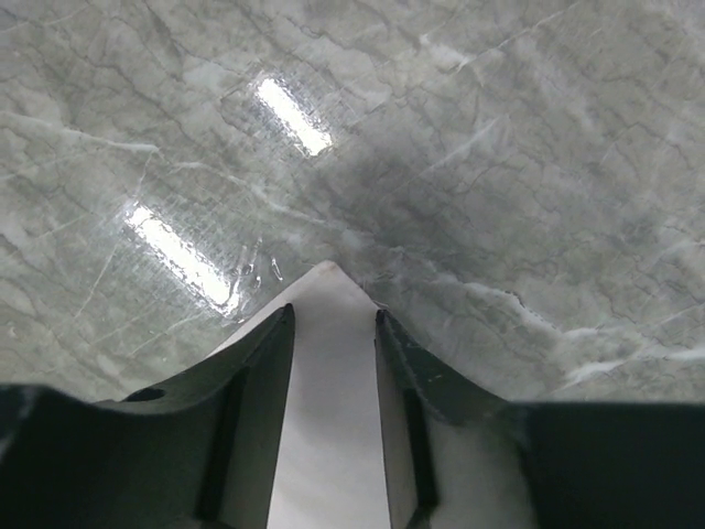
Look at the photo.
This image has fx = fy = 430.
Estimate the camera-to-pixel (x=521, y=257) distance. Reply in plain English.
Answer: I'd estimate 15.0 cm.
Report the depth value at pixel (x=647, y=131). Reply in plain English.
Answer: Approximately 14.1 cm.
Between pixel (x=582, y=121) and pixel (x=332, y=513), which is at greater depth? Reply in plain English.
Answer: Pixel (x=332, y=513) is farther.
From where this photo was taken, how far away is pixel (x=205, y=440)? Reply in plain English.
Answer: It's roughly 6.4 cm from the lens.
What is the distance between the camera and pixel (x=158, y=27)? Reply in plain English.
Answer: 13.5 cm, roughly.
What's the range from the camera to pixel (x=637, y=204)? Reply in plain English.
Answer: It's roughly 14.6 cm from the lens.
